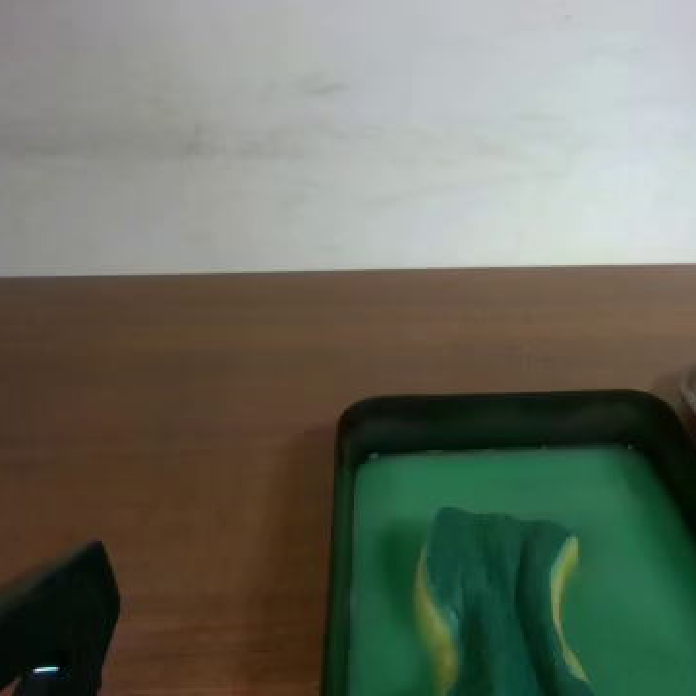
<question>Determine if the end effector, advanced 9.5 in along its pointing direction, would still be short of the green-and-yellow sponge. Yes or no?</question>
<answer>No</answer>
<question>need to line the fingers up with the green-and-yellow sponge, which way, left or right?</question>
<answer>right</answer>
